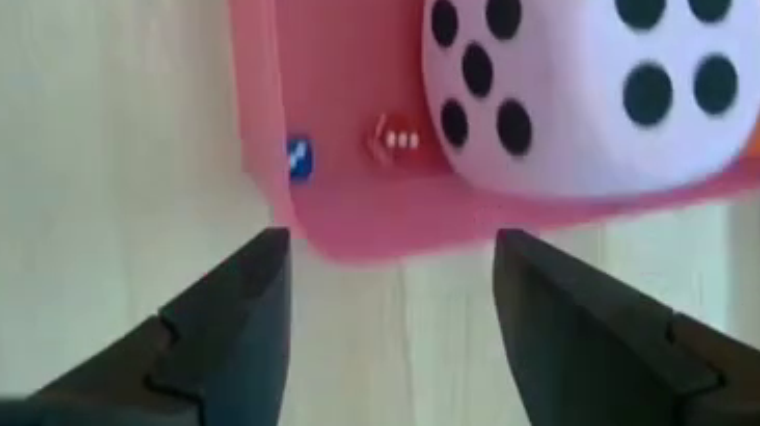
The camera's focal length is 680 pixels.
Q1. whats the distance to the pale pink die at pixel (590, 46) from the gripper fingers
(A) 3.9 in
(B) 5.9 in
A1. A

